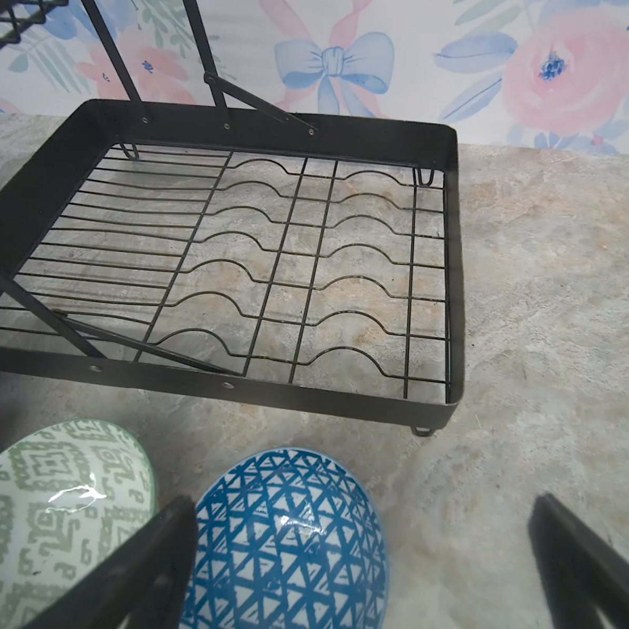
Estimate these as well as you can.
Q: If the robot kept only the right half of the image, would the part of the grey-green patterned bowl located at (61, 499) still be visible?
A: no
Q: To tow the dish rack located at (218, 252) closer to the centre of the photo, which side of it should the rope be tied to, right or left?
A: right
